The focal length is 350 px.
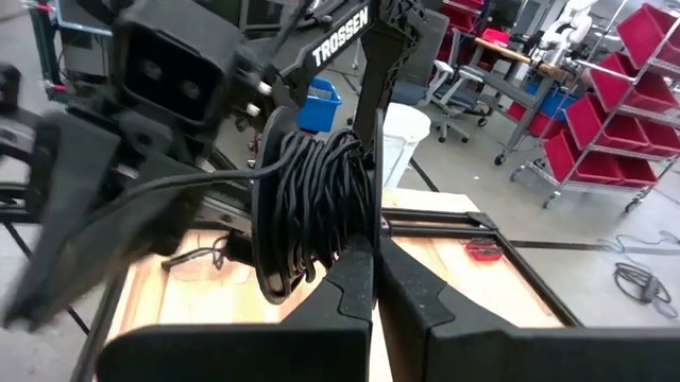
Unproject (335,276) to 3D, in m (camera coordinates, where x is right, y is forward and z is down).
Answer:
(-0.001, 0.076, 0.019)

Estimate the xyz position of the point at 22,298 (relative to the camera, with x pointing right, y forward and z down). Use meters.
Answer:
(-0.103, 0.110, 0.034)

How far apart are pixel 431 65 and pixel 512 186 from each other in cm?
132.8

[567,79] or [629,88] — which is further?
[567,79]

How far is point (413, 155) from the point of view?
315.3 centimetres

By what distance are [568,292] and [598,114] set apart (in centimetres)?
153.9

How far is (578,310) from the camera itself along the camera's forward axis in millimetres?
1949

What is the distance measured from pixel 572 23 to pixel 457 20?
5.658 ft

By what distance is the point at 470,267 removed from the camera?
69.4 centimetres

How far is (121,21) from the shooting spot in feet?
0.445

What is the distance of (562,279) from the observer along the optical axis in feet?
7.080

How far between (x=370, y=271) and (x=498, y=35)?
15.050ft

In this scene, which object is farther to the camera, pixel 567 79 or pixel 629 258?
pixel 567 79

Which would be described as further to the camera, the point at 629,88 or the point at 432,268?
the point at 629,88

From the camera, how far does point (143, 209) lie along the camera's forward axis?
14.3 cm

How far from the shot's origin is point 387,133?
1774 millimetres

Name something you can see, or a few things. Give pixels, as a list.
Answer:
- cord (320, 213)

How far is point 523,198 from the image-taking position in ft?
9.765
